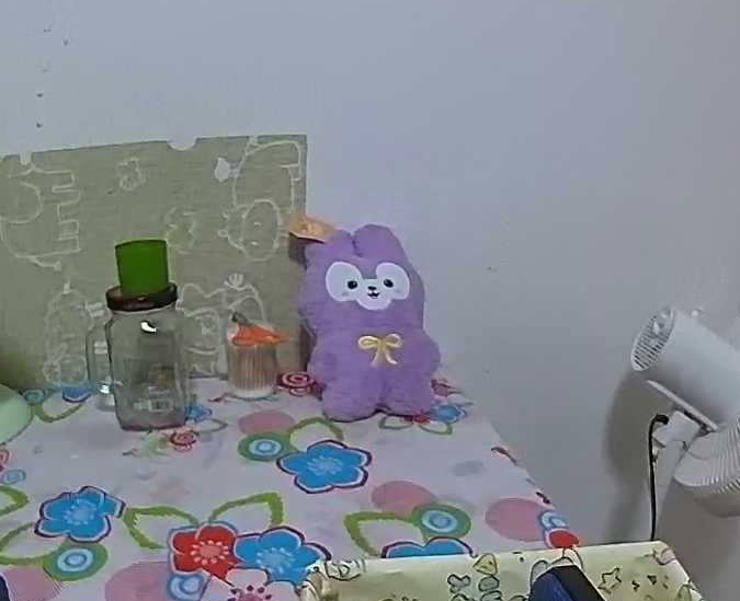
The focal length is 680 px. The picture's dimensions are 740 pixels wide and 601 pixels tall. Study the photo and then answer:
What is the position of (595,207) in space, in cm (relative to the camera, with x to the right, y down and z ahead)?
(30.3, -12.9, 86.5)

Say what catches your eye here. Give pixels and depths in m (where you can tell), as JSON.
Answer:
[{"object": "small cup", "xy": [253, 365], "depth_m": 0.730}, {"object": "purple plush rabbit", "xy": [372, 326], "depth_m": 0.702}, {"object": "glass jar", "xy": [147, 359]}, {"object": "tabletop", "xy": [98, 600], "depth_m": 0.402}]

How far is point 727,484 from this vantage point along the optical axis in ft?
2.362

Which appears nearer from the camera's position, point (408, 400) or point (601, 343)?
point (408, 400)

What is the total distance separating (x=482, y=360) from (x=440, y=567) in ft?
1.918

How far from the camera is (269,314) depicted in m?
0.807

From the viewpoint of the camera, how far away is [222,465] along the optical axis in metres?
0.594

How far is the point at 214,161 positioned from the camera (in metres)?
0.747

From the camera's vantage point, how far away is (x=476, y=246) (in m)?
0.842

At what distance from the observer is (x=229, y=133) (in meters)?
0.742

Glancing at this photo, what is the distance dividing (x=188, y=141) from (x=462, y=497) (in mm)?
483

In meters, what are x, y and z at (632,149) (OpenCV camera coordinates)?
(0.358, -0.210, 0.855)

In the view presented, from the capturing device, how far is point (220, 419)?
0.687 meters

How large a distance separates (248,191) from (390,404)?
0.292 m

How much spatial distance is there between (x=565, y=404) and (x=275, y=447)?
48.0cm

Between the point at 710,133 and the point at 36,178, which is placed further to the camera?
the point at 710,133

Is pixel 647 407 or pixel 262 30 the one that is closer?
pixel 262 30

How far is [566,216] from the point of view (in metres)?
0.859
